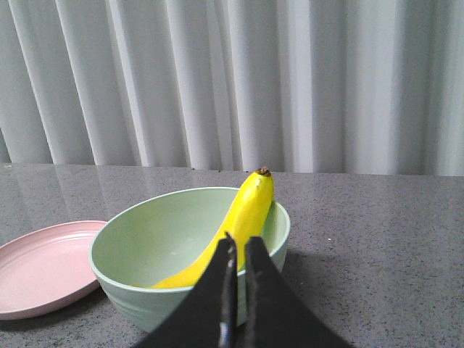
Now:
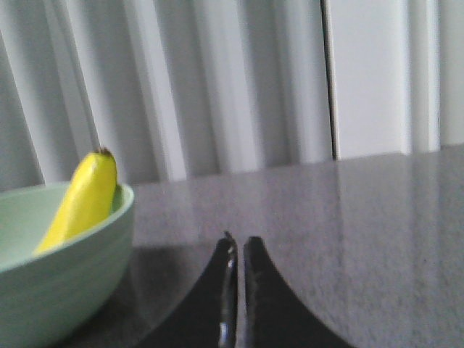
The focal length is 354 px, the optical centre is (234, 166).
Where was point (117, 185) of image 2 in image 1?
[272, 202]
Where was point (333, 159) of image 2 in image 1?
out of view
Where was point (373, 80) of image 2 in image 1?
out of view
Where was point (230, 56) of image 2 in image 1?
[377, 61]
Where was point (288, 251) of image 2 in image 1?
[420, 285]
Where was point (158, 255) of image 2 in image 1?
[293, 258]
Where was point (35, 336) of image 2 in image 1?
hidden
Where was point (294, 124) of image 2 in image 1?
[437, 134]
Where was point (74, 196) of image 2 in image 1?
[240, 207]
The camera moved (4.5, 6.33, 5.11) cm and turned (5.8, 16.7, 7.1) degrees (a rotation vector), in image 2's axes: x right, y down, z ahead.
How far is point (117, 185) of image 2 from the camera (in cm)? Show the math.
In image 1: (272, 202)
Lens distortion: small
Corrected for the turn = (272, 202) rotated by (-5.8, -16.7, -7.1) degrees = (174, 241)
Parallax in x = 174 - 117 = 57 px
Pixels from centre = 174 - 234 = -60 px
Depth = (focal length · move right - pixels from centre · move ahead) / parallax = (354 · 4.5 - (-60) · 5.11) / 57 = (1593 - (-306.6)) / 57 = 1899.6 / 57 = 33.3 cm
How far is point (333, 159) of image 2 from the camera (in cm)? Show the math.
In image 1: out of view, so can't triangulate
Depth ≈ 69.2 cm
